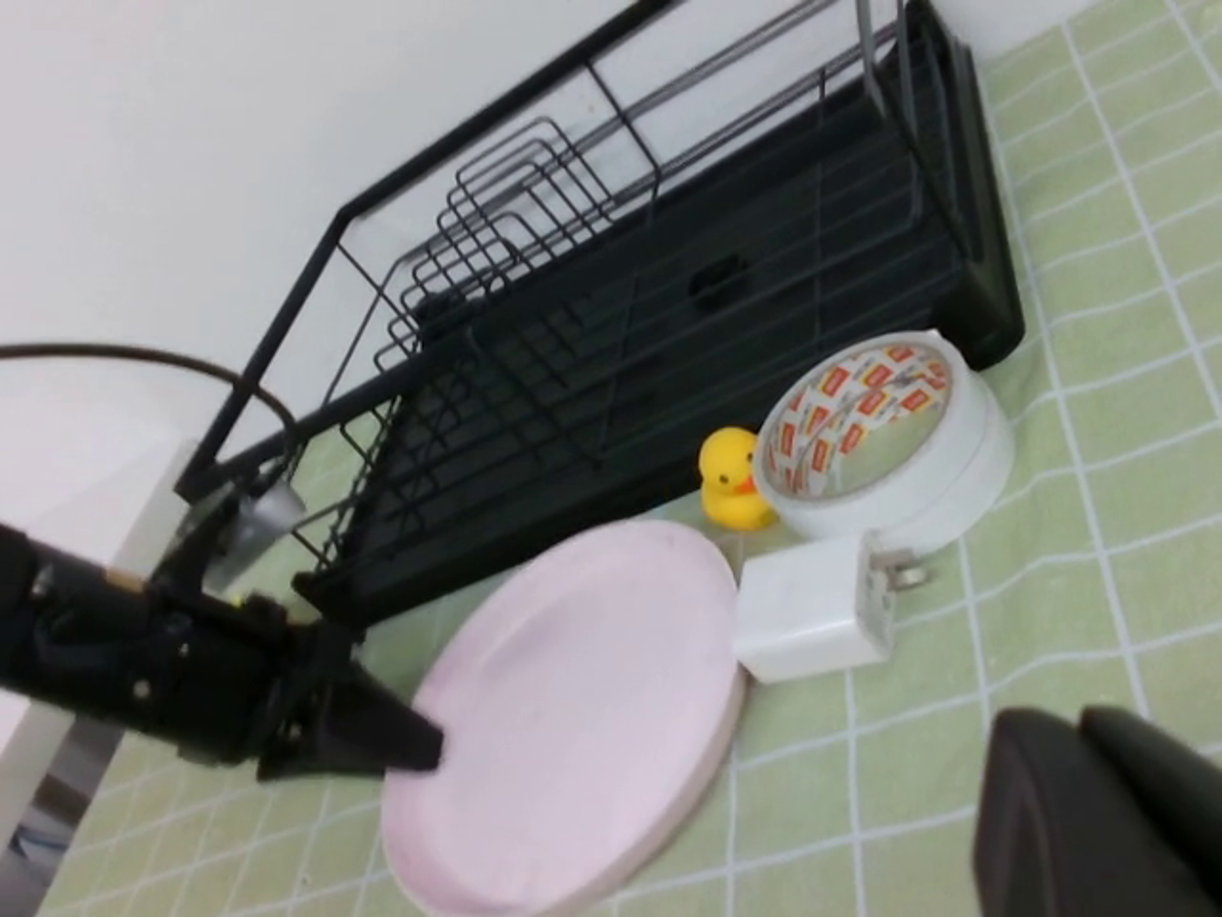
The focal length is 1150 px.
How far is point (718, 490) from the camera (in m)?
0.485
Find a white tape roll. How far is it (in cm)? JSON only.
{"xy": [888, 444], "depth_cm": 47.9}
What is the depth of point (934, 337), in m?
0.449
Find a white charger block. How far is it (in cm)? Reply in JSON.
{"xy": [816, 602], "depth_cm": 40.2}
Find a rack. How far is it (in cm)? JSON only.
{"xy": [600, 266], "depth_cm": 47.7}
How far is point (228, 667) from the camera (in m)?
0.457
